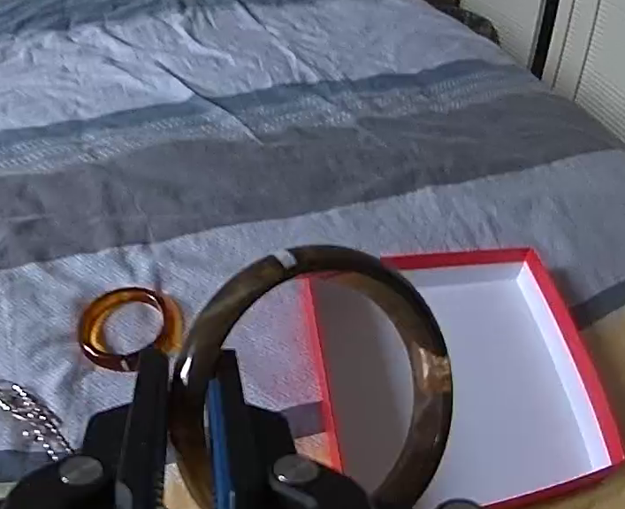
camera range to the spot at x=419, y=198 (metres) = 0.535
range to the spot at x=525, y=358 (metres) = 0.415
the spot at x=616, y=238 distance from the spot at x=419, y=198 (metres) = 0.230
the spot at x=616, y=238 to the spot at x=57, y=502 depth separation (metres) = 0.456
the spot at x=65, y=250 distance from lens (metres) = 0.442
